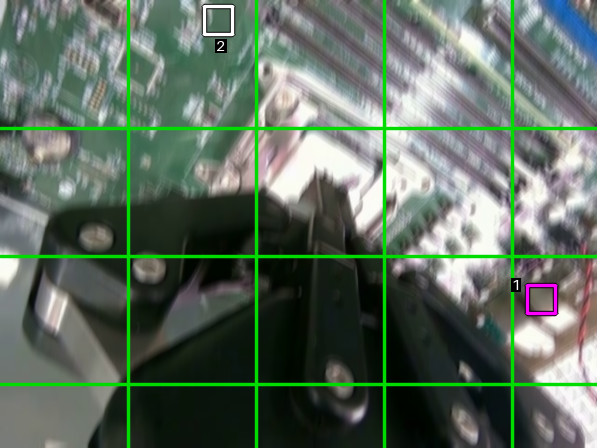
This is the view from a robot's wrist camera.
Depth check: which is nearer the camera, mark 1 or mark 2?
Mark 2
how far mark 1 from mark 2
Approximately 0.217 metres
